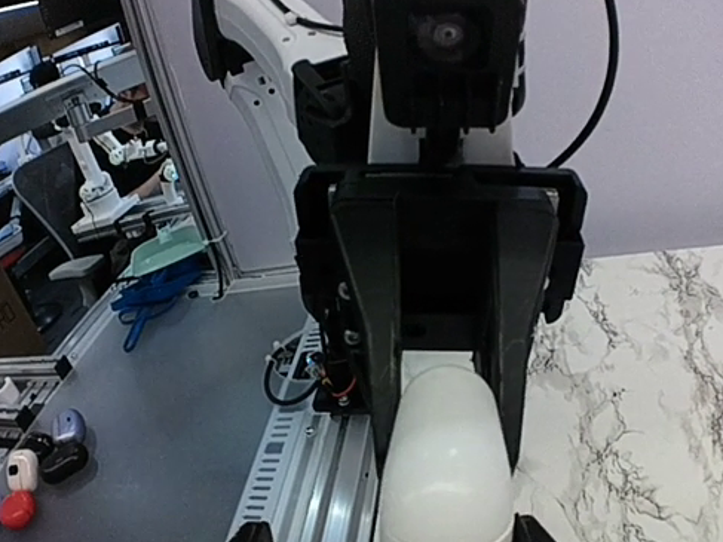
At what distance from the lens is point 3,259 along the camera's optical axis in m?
2.487

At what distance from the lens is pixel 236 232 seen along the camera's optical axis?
0.776 metres

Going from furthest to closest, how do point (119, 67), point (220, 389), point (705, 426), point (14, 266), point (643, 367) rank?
point (14, 266) > point (119, 67) > point (220, 389) > point (643, 367) > point (705, 426)

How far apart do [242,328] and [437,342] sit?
53.0cm

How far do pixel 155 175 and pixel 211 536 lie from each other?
1034 millimetres

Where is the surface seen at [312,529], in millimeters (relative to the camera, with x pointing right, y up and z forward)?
(-42, -213, 387)

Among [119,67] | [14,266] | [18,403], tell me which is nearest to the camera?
[18,403]

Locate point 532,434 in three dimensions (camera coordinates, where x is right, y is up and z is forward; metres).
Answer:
(0.150, -0.144, 0.419)

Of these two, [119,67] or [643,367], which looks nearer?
[643,367]

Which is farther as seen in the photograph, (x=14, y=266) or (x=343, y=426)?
(x=14, y=266)

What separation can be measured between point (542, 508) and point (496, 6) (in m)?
0.367

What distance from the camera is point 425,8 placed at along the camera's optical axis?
10.6cm

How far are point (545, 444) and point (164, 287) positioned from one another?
2.041ft

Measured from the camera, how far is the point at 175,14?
0.607 m

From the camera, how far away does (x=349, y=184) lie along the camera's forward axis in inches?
6.39

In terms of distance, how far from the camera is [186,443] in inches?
19.96

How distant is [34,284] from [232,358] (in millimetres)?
3164

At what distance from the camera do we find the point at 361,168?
0.172 m

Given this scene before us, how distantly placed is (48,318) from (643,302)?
298.2cm

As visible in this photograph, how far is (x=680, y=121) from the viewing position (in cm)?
57.7

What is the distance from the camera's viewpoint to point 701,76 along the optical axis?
54.1cm

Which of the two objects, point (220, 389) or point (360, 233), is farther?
point (220, 389)

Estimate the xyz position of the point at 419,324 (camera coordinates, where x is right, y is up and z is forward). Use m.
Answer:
(0.021, -0.020, 0.187)
